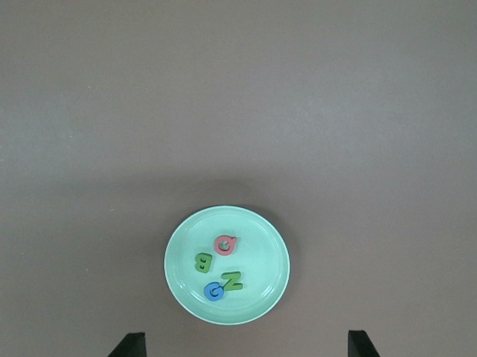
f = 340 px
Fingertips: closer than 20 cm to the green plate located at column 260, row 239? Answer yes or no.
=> no
